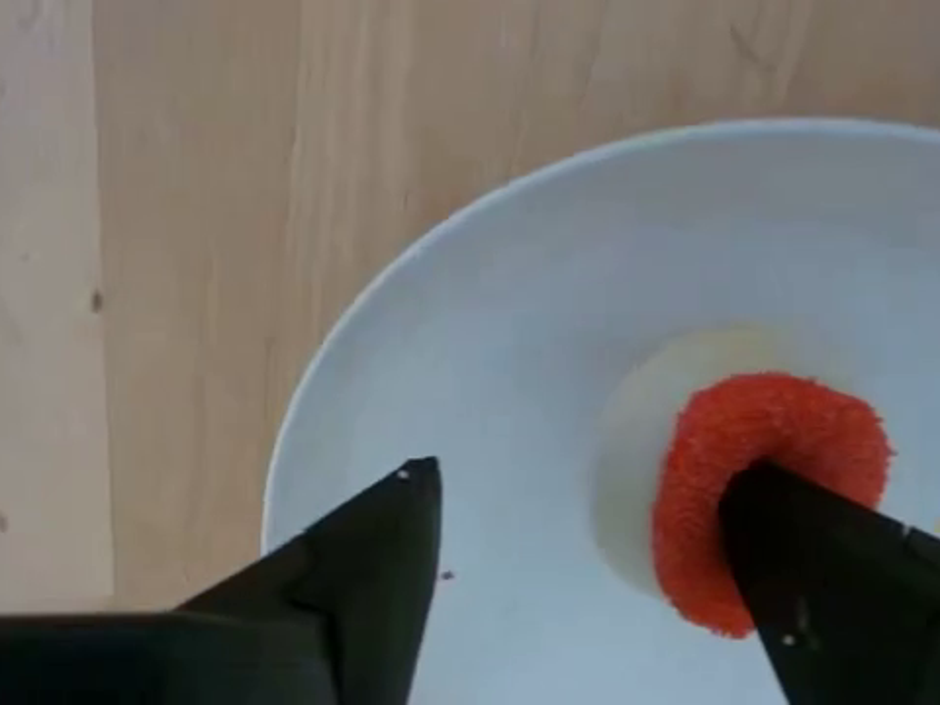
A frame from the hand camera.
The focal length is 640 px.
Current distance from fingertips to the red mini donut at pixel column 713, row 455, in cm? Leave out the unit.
2.4
